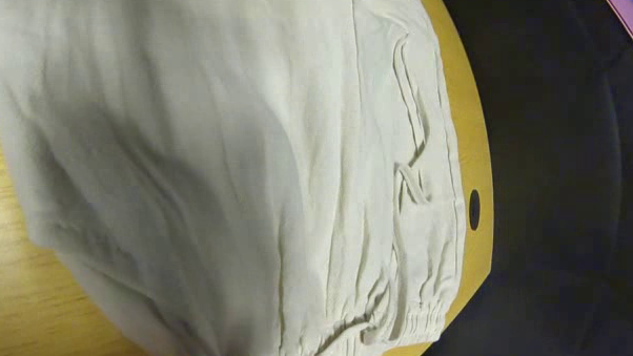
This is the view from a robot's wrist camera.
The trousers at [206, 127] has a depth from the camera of 0.13 m.
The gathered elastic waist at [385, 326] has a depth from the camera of 0.20 m.
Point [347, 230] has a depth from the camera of 0.19 m.
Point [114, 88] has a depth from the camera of 0.10 m.
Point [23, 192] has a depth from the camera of 0.08 m.
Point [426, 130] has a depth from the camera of 0.30 m.
